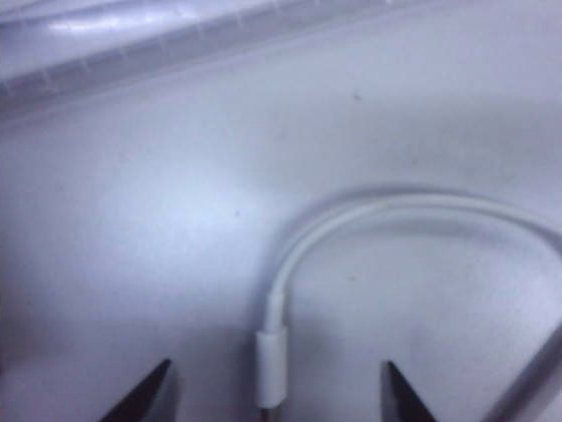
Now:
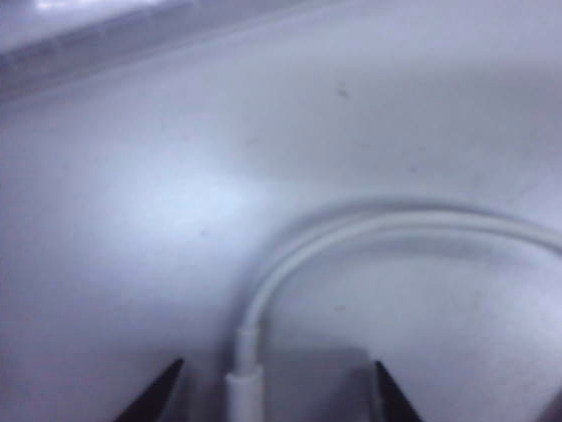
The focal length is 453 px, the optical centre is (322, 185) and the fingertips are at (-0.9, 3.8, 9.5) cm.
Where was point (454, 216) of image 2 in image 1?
[449, 199]
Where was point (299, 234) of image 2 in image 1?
[316, 215]
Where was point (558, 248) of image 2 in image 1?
[536, 227]
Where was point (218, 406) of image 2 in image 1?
[249, 361]
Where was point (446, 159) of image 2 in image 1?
[444, 153]
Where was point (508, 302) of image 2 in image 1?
[493, 273]
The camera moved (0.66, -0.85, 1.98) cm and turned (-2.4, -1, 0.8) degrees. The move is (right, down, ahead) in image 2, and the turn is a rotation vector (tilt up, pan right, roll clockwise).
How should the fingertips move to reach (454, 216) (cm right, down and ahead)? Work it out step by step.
Match in image 1: (449, 199)
Lens distortion: small
With the camera's turn undone = (449, 199) rotated by (2.4, 1, -0.8) degrees = (458, 178)
Shift in y = 178 - 216 = -38 px
Pixels from centre = 178 - 185 = -7 px
Depth = (focal length × move down - pixels from centre × move ahead) / shift = (453 × (-0.85) - (-7) × 1.98) / (-38) = (-385.05 - (-13.86)) / (-38) = -371.19 / (-38) = 9.8 cm
Right of the camera = (x - centre x) × depth / focal length = (454 - 322) × 9.8 / 453 = 2.9 cm
Down from the camera = (y - centre y) × depth / focal length = (216 - 185) × 9.8 / 453 = 0.7 cm
Offset = (right, down, depth) - fingertips = (2.9, 0.7, 9.8) - (-0.9, 3.8, 9.5) = (3.8, -3.1, 0.3) cm
Would the fingertips close on that exact spot? no
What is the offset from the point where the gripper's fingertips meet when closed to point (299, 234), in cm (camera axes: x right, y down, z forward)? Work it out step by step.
Match in image 1: (316, 215)
Lens distortion: small
With the camera's turn undone = (316, 215) rotated by (2.4, 1, -0.8) degrees = (324, 196)
Shift in y = 196 - 234 = -38 px
Pixels from centre = 196 - 185 = 11 px
Depth = (focal length × move down - pixels from centre × move ahead) / shift = (453 × (-0.85) - 11 × 1.98) / (-38) = (-385.05 - 21.78) / (-38) = -406.83 / (-38) = 10.7 cm
Right of the camera = (x - centre x) × depth / focal length = (299 - 322) × 10.7 / 453 = -0.5 cm
Down from the camera = (y - centre y) × depth / focal length = (234 - 185) × 10.7 / 453 = 1.2 cm
Offset = (right, down, depth) - fingertips = (-0.5, 1.2, 10.7) - (-0.9, 3.8, 9.5) = (0.4, -2.6, 1.2) cm
Would the fingertips close on that exact spot? no
